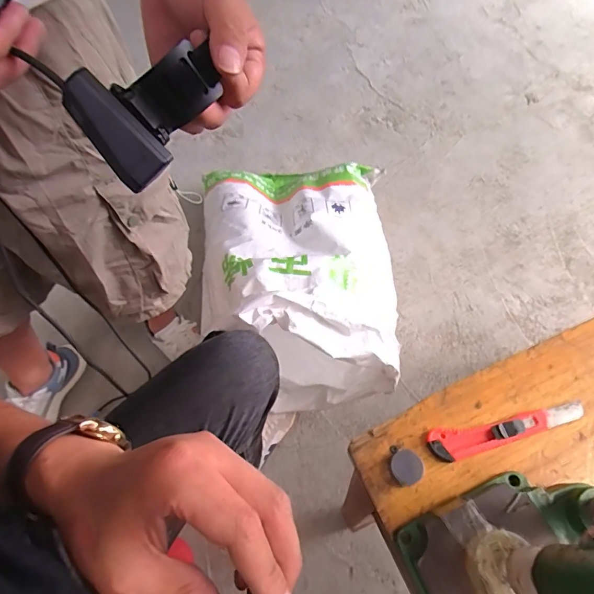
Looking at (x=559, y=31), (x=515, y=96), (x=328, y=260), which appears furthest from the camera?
(x=559, y=31)

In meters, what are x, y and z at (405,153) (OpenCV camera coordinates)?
(0.362, -0.477, 1.377)

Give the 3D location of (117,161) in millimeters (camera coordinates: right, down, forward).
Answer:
(-114, -86, 262)

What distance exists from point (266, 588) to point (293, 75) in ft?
5.35

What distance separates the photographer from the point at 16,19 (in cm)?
23.6

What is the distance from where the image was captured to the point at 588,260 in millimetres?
1149

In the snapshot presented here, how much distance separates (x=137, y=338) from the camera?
103.5cm

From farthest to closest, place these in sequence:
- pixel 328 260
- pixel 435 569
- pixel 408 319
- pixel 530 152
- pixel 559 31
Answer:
pixel 559 31 → pixel 530 152 → pixel 408 319 → pixel 328 260 → pixel 435 569

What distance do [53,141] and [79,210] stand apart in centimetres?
8.4

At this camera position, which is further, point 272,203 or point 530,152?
point 530,152

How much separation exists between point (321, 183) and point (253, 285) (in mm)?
489

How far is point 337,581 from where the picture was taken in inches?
31.39

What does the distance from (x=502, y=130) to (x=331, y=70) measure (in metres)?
0.66

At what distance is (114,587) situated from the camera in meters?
0.20

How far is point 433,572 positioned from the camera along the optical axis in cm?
35.9

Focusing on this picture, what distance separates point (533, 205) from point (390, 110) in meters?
0.60

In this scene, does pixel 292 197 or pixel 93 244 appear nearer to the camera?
pixel 93 244

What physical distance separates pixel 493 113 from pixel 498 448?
4.619ft

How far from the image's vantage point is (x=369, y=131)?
1.44 m

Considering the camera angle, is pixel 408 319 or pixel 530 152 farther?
pixel 530 152

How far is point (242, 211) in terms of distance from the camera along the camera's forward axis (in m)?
0.98

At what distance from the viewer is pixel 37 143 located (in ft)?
1.26

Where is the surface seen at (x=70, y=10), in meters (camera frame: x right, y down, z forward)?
(-0.191, -0.242, 0.348)
